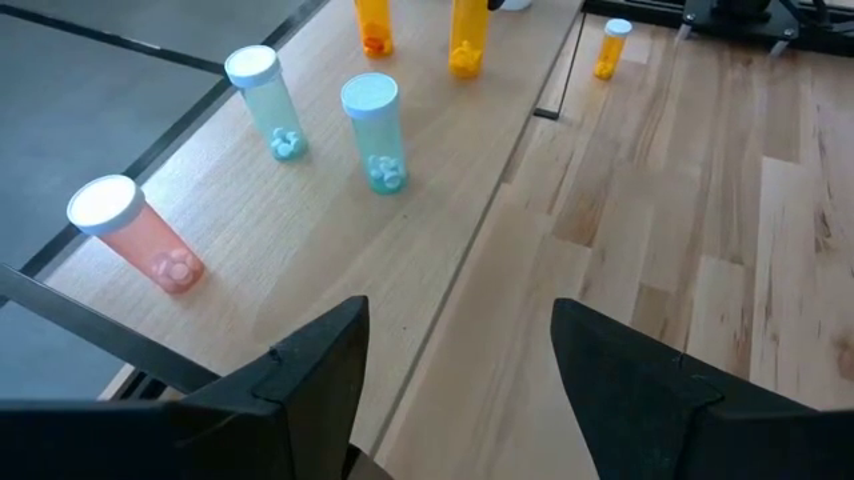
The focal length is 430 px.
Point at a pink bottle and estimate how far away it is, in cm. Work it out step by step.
Pixel: (134, 234)
Opposite edges: (81, 187), (202, 274)
Span in the image = sqrt((202 - 81)^2 + (274 - 187)^2) = 149 px
Actual span ≈ 6.4 cm
Depth = focal length * actual span / span in the image = 430 * 6.4 / 149 = 18.5 cm
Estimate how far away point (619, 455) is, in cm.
7.8
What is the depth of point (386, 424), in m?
0.178
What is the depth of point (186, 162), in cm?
26.4
